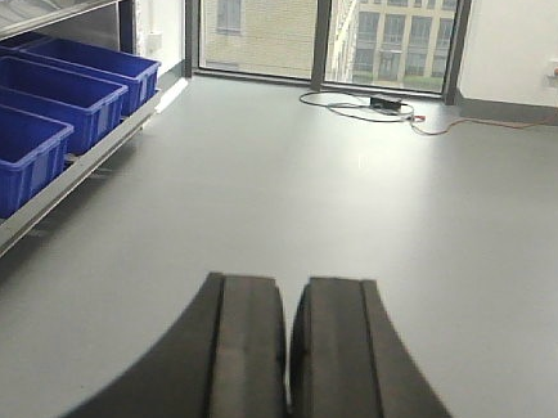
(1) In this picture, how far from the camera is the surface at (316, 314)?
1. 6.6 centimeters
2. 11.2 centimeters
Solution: 2
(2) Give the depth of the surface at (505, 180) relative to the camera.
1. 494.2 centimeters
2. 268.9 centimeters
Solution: 2
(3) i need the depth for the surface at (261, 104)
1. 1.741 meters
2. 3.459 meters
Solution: 2
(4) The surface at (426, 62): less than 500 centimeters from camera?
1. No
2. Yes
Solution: 2
